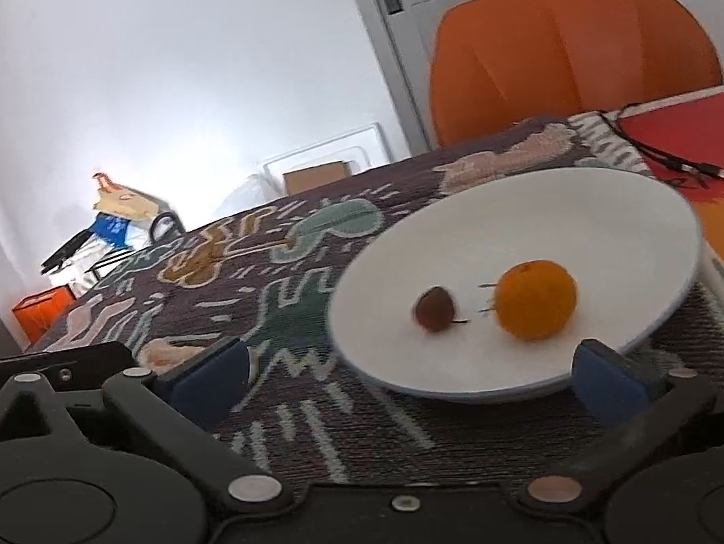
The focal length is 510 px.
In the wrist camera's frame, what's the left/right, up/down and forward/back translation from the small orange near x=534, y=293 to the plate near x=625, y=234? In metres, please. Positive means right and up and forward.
0.067, 0.026, 0.047
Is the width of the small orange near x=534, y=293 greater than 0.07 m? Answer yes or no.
No
